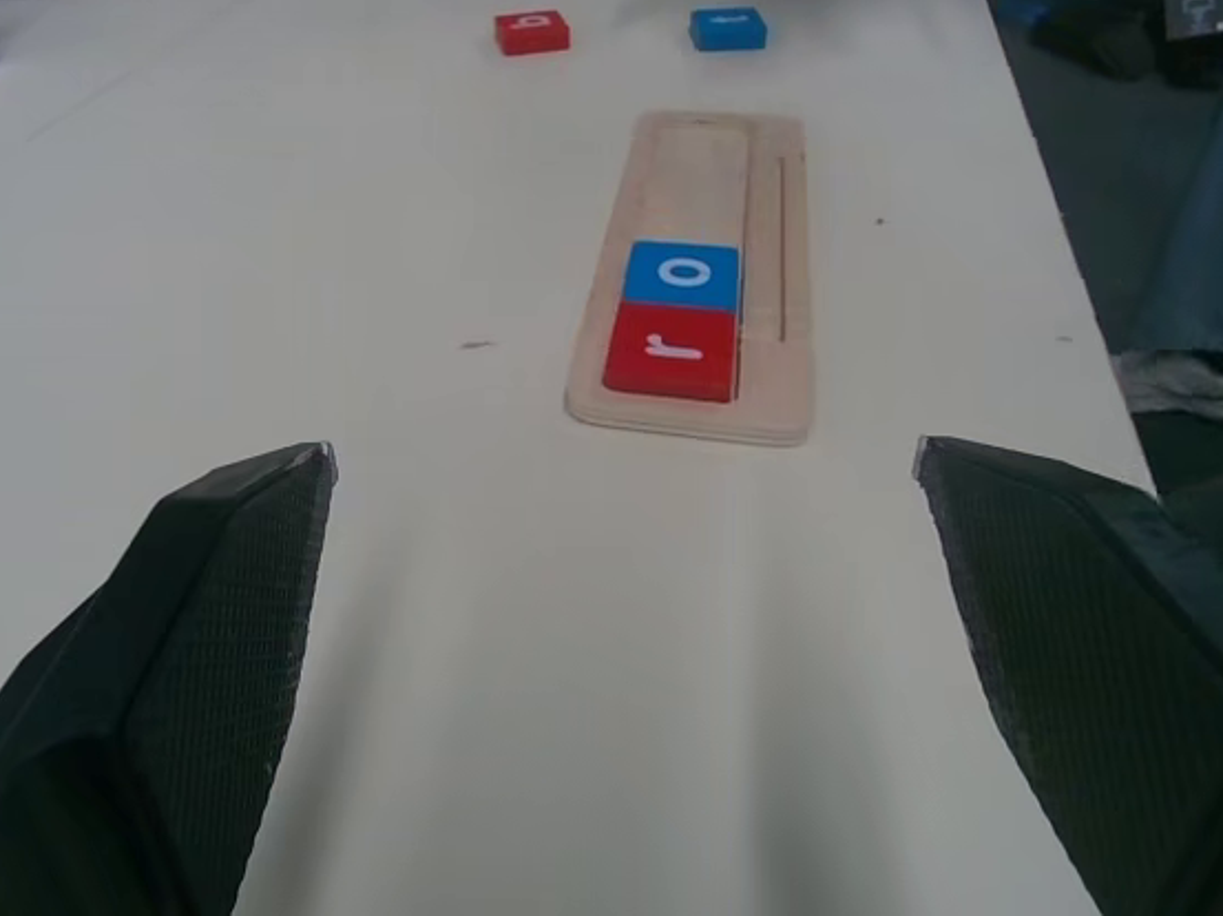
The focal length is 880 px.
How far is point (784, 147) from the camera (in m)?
0.31
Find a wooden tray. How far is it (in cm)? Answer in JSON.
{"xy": [711, 175], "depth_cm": 29.7}
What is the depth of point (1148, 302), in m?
1.02
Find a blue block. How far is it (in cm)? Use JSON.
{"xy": [671, 273], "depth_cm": 23.4}
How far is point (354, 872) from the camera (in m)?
0.14
